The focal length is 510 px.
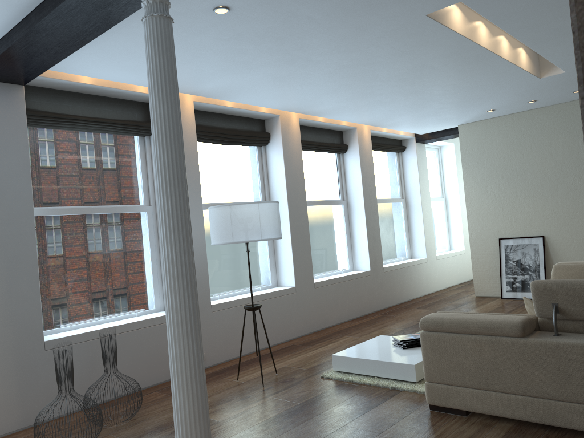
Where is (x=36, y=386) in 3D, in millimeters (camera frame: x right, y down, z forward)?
(-2154, 1414, 4258)

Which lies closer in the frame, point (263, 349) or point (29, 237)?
point (29, 237)

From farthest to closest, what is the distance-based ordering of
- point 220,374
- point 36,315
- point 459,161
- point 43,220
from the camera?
point 459,161 → point 220,374 → point 43,220 → point 36,315

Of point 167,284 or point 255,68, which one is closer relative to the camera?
point 167,284

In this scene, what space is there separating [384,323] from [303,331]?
4.03 feet

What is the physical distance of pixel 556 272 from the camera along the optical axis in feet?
21.0

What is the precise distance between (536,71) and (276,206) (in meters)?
3.72

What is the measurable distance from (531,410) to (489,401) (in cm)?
27

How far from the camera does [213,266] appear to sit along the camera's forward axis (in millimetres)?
6204

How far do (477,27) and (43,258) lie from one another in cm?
459

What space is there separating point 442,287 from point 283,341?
465 cm

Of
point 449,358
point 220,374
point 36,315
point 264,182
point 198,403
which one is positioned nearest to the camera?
point 198,403

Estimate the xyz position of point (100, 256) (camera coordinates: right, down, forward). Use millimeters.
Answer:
(-1945, 379, 5126)

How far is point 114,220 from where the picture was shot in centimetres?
527

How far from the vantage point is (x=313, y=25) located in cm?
393

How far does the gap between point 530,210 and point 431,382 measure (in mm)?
5335

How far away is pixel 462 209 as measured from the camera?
434 inches

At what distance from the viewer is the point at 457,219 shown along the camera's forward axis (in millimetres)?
11043

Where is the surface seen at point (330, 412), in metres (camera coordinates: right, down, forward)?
(0.30, 1.50, 3.92)

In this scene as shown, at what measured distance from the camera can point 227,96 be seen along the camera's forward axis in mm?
5670

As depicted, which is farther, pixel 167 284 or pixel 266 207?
pixel 266 207

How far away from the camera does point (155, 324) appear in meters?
5.16

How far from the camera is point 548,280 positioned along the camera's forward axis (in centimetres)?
335
